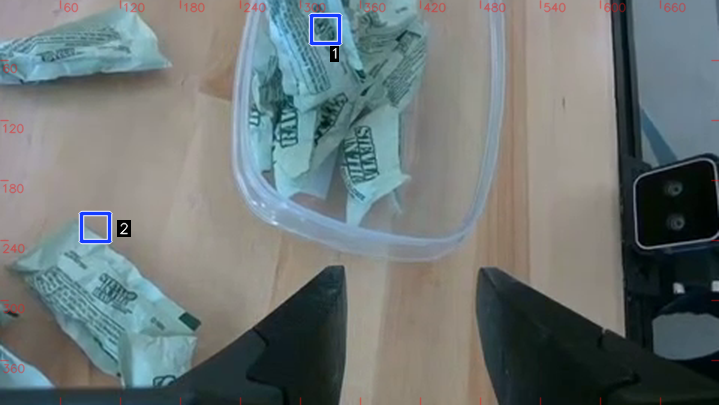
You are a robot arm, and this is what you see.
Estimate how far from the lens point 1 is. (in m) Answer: I'd estimate 0.159 m.
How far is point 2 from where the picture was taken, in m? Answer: Close to 0.165 m.
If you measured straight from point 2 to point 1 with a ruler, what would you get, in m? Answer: Best guess: 0.102 m.
